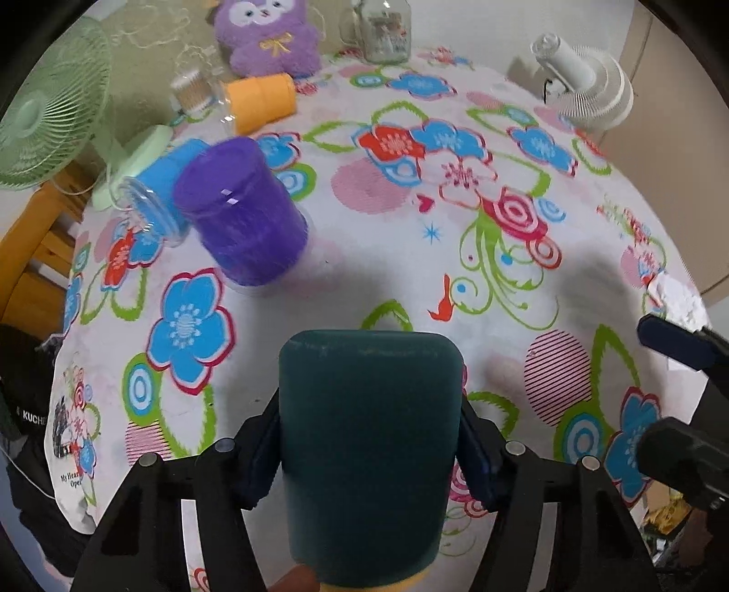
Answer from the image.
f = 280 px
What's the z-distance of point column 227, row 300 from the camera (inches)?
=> Depth: 7.0 inches.
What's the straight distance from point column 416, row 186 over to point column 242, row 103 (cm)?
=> That's roughly 19.5 centimeters.
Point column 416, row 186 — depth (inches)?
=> It's 7.7 inches away.
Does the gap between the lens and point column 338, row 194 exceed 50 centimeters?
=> no
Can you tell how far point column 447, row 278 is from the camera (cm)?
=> It's roughly 17.1 centimeters from the lens.
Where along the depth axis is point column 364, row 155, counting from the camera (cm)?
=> Looks like 21.3 centimeters.
